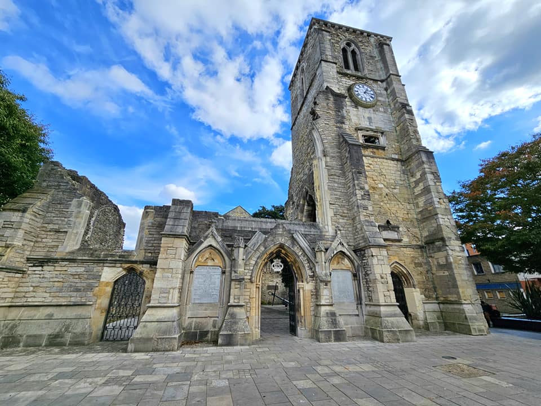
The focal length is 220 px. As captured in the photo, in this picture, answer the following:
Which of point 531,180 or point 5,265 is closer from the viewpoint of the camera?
point 5,265

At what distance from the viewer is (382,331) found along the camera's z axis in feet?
24.4

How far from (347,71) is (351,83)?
1.00 metres

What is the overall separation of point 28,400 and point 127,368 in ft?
5.22

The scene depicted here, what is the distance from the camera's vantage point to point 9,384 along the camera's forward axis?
382 cm

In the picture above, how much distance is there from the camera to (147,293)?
7.77 metres

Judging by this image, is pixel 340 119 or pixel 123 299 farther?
pixel 340 119

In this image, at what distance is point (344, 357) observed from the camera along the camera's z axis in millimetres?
5531

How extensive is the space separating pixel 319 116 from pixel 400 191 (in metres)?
6.21

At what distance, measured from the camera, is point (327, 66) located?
1484cm

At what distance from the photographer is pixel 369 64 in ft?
54.8

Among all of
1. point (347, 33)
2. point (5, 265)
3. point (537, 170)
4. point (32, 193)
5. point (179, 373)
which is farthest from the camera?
point (347, 33)

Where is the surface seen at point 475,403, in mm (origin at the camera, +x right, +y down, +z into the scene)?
(3024, 2958, 3258)

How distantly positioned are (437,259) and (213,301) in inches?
397

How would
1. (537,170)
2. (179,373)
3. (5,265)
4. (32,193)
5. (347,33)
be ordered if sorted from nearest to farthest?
(179,373) < (5,265) < (32,193) < (537,170) < (347,33)

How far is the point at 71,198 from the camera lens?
27.1 ft

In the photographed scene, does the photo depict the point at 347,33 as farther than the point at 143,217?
Yes

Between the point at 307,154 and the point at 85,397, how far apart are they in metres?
13.5

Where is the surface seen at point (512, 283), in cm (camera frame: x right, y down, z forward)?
(2308, 766, 2105)

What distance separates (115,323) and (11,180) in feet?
22.8

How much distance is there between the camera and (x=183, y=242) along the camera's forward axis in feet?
24.5

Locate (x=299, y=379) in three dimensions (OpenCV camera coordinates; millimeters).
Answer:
(539, 3284, 4102)

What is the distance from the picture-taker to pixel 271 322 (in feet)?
37.9
